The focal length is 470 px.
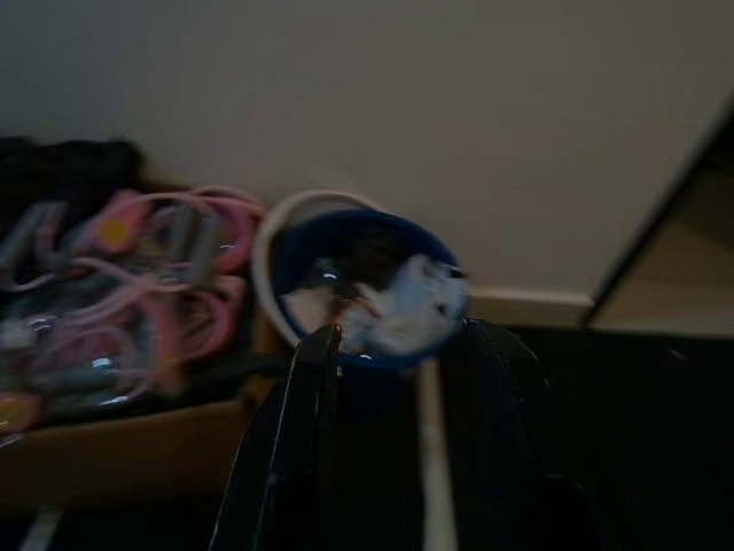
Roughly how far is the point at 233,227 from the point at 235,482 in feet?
2.13

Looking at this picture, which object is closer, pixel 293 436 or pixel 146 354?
pixel 293 436

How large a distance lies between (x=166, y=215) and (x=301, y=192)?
245mm

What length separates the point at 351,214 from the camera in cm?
80.2

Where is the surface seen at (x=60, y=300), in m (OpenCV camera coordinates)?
(-0.411, 0.042, 0.623)

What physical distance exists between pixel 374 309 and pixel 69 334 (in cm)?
42.2

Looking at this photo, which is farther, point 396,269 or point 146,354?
point 396,269

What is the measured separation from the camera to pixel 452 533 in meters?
0.77

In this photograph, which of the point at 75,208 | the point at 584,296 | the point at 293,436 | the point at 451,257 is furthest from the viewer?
the point at 584,296

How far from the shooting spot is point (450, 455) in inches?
33.67

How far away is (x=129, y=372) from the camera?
0.56m

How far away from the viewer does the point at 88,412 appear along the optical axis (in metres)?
0.55

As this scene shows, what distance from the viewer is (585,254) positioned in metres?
0.93

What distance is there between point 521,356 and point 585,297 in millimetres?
1052

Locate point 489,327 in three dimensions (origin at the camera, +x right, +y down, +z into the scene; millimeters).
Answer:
(26, 13, 100)

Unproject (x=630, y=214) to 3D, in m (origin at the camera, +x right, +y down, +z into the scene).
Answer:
(0.482, -0.100, 0.856)

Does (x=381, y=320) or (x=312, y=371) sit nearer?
(x=312, y=371)

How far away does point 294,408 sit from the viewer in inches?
2.97

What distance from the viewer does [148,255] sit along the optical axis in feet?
2.08

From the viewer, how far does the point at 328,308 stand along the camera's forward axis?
0.78m

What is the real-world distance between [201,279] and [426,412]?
0.51 meters

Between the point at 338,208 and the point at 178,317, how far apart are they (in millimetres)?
334

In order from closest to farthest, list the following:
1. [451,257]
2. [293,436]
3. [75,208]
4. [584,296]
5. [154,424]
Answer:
[293,436] → [154,424] → [75,208] → [451,257] → [584,296]
